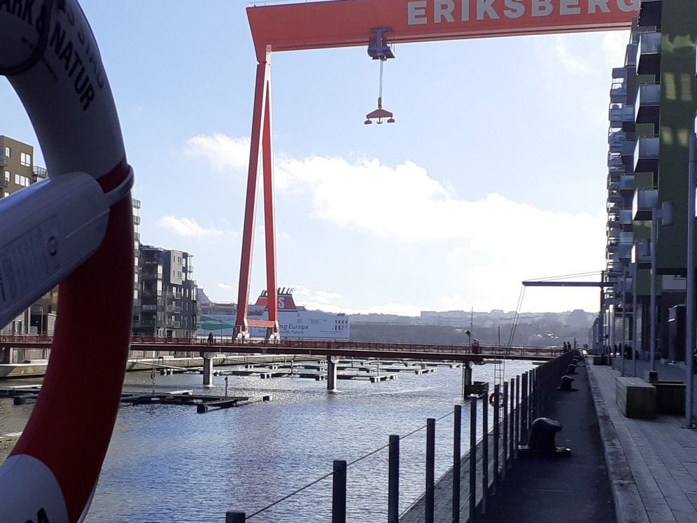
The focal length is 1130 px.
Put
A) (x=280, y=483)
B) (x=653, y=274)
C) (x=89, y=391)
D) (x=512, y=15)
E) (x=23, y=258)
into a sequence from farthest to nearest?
(x=512, y=15) → (x=653, y=274) → (x=280, y=483) → (x=89, y=391) → (x=23, y=258)

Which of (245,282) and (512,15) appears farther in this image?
(245,282)

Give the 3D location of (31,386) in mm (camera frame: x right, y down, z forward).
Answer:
(-15650, 6180, 54503)

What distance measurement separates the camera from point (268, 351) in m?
57.6

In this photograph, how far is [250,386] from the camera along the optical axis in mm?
66047

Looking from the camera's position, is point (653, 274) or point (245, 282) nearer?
point (653, 274)

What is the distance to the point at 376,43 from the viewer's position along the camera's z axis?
50.8m

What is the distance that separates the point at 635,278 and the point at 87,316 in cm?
4281

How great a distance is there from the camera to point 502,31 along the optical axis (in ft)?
171

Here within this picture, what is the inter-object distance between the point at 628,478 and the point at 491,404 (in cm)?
191

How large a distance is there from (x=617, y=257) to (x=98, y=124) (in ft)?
247

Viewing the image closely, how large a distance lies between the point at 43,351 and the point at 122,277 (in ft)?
240

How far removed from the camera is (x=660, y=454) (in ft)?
42.9

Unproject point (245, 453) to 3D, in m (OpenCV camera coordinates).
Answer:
(-2.73, 5.06, 29.65)

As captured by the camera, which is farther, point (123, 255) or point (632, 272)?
point (632, 272)

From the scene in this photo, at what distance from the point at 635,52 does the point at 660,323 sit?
48.6ft

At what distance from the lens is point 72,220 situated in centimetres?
211

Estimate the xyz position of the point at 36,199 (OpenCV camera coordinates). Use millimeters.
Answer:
(-563, -112, 2001)

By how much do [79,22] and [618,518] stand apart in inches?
270

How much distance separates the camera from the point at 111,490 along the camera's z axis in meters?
21.3

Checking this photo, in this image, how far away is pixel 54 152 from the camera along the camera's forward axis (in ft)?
7.33

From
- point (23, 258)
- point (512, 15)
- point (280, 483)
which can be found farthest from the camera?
point (512, 15)

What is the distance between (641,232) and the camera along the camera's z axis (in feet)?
168
